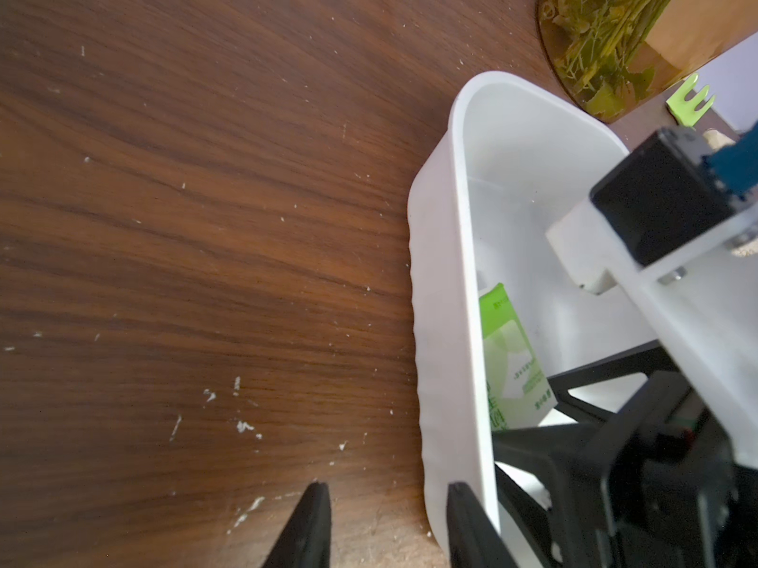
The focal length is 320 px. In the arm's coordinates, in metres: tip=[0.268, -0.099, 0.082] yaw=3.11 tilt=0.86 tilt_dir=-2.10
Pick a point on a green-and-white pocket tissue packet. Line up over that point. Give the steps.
Green-and-white pocket tissue packet: at (521, 397)
Going straight down, the gripper lands at: (328, 456)
Error right in the image ≈ 0.092 m
Error up in the image ≈ 0.026 m
Image right, in the arm's axes = (cos(yaw), sin(yaw)) = (cos(3.11), sin(3.11)) = (-1.000, 0.032)
Image up, in the arm's axes = (-sin(yaw), cos(yaw)) = (-0.032, -1.000)
Move = error right × image right + error up × image up = 0.092 × (-1.000, 0.032) + 0.026 × (-0.032, -1.000) = (-0.093, -0.023) m
Target = tip + move = (0.268, -0.099) + (-0.093, -0.023) = (0.175, -0.122) m
Length of the move = √((-0.093)² + (-0.023)²) = 0.096 m
Lined up before moving (within 0.02 m)? 0.096 ≥ 0.02, so no
